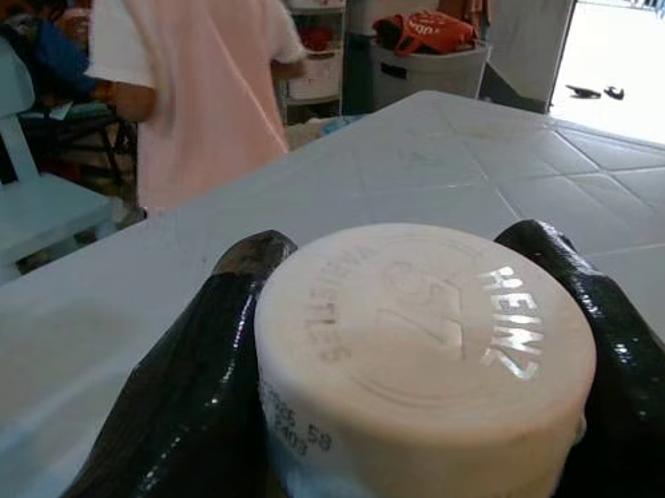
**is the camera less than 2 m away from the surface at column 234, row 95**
Yes.

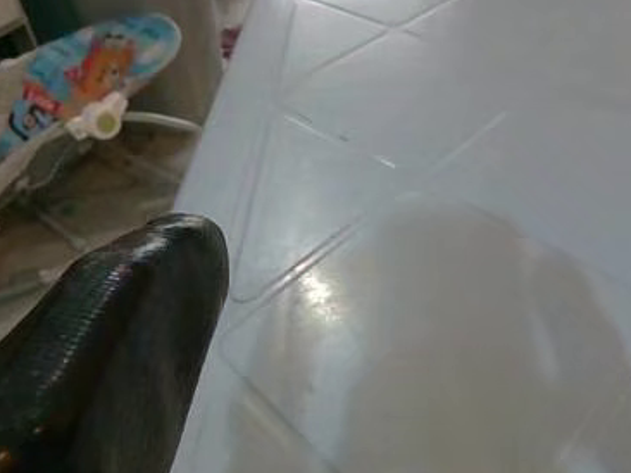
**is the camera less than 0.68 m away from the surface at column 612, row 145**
Yes.

